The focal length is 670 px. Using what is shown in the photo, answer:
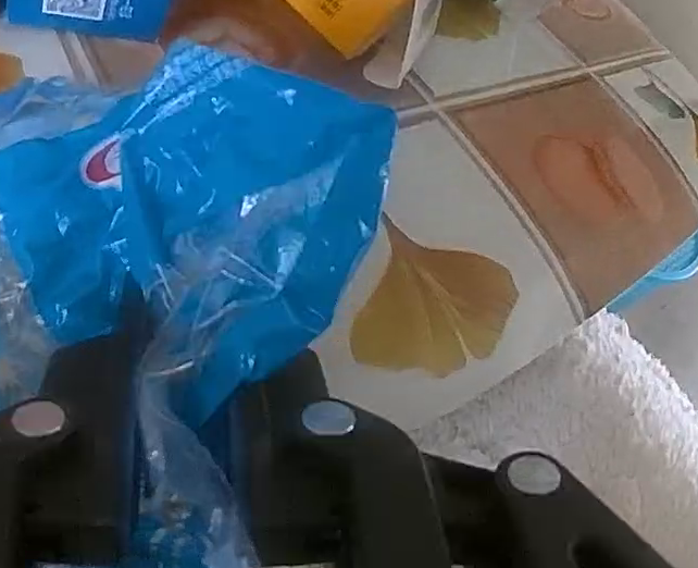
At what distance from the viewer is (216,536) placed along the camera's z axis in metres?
0.093

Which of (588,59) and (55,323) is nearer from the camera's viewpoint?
(55,323)

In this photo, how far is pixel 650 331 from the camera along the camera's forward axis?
0.947 m

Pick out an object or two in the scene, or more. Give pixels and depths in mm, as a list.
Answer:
- crumpled blue plastic wrapper (139, 221): 95 mm

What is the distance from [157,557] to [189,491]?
0.012 meters

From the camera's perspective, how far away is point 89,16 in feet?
0.538

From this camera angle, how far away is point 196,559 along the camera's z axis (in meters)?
0.093

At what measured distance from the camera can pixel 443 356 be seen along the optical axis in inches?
6.30

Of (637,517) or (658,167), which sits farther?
(658,167)

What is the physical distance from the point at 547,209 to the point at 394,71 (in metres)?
0.064

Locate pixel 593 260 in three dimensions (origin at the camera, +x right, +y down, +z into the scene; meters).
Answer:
(0.076, -0.004, 0.199)

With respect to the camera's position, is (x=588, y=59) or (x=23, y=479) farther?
(x=588, y=59)

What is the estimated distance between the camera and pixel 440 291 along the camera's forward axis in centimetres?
17.0

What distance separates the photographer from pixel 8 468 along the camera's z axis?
68 mm

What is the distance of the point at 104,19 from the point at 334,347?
0.109 metres

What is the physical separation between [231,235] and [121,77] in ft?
0.322

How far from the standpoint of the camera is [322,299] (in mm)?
99

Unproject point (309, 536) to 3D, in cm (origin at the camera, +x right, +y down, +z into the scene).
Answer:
(-0.3, 3.1, 7.7)
